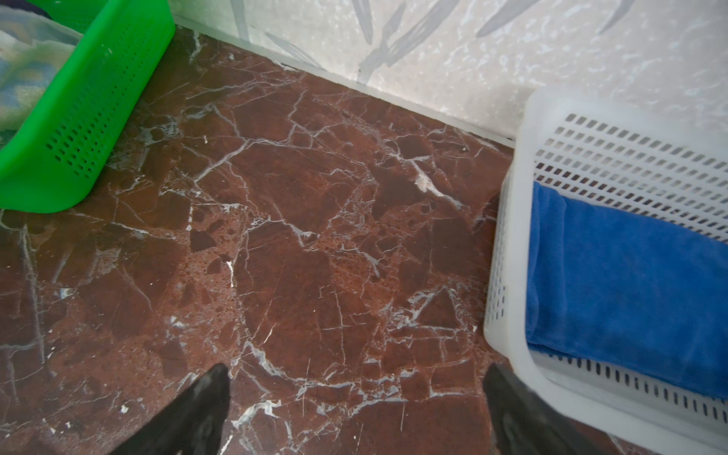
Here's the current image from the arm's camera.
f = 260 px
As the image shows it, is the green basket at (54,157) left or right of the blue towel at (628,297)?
left
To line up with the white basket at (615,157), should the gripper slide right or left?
right
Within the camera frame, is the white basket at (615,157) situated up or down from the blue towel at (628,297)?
up
